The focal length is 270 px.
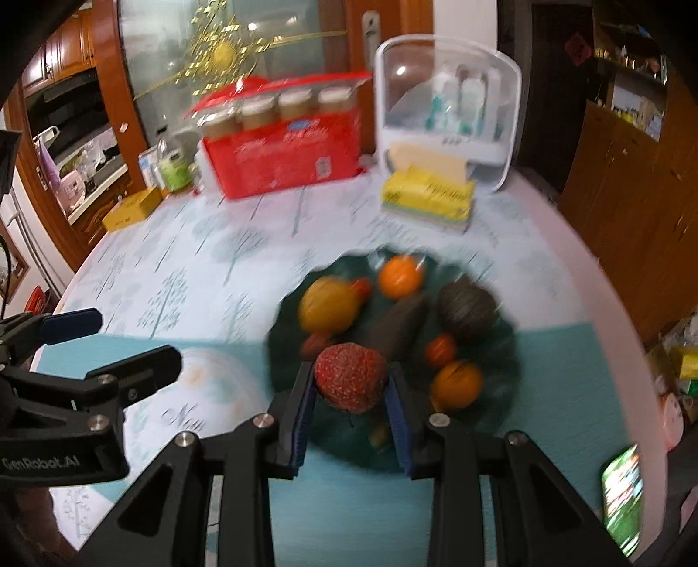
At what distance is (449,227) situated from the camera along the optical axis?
1.186ft

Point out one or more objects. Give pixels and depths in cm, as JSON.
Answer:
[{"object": "white organizer", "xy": [449, 109], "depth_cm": 37.2}, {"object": "yellow mango", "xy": [327, 305], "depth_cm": 23.1}, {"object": "red strawberry", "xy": [351, 377], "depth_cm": 9.9}, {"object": "dark green bowl", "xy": [506, 349], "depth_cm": 21.8}, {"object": "white flowered plate", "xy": [218, 384], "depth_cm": 23.8}, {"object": "yellow tissue pack", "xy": [430, 192], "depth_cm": 34.3}]

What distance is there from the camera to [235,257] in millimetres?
359

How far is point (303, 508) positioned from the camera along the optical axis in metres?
0.164

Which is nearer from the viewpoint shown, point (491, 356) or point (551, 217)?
point (491, 356)

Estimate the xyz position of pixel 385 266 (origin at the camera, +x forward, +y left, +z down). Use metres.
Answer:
(0.279, -0.038, -0.035)

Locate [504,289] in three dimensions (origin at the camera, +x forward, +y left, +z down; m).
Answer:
(0.290, -0.191, -0.012)

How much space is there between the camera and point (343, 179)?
0.485 m

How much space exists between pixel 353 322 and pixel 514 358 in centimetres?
15.7

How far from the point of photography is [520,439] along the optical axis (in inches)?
2.44

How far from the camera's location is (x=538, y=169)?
2068mm

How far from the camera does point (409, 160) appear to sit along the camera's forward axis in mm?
357

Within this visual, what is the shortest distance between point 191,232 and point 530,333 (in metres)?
0.550

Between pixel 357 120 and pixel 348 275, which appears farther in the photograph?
pixel 357 120

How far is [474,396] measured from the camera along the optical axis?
0.612ft

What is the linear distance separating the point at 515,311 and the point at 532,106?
3039mm

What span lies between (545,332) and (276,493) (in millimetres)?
320

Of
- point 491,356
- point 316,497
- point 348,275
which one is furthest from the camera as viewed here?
point 348,275
